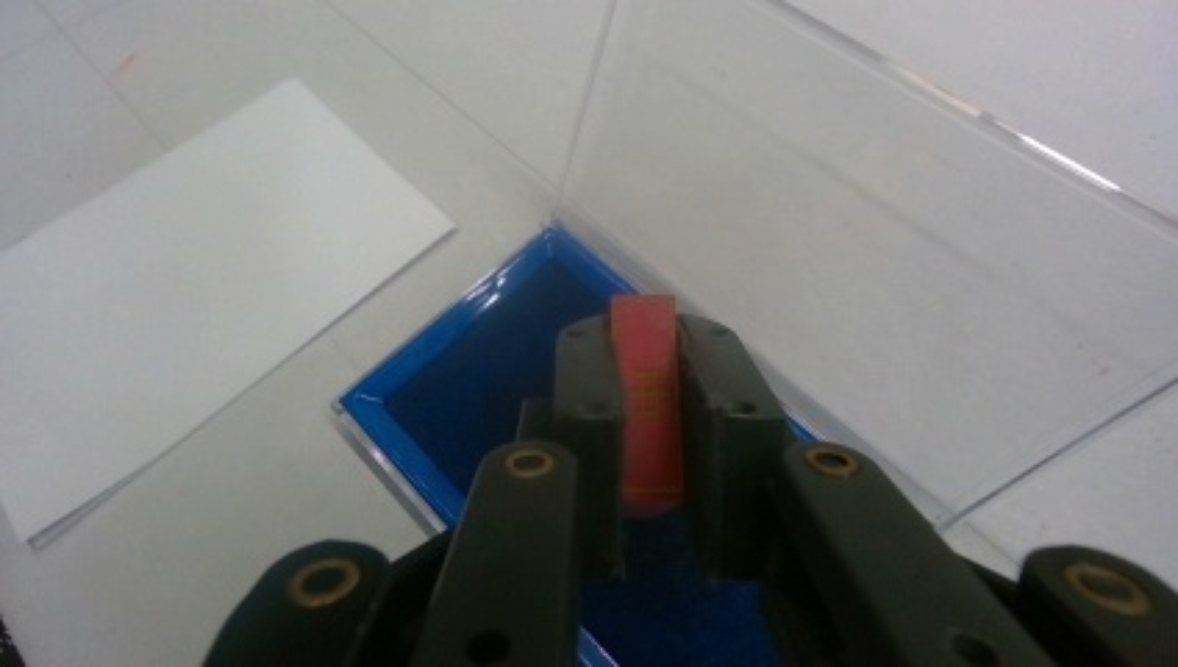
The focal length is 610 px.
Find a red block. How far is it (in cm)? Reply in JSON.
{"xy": [645, 398], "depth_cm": 9.6}
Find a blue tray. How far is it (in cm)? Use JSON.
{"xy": [459, 376], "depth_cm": 16.7}
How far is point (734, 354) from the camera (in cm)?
9.2
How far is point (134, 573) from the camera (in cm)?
16.1
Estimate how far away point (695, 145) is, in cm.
22.3
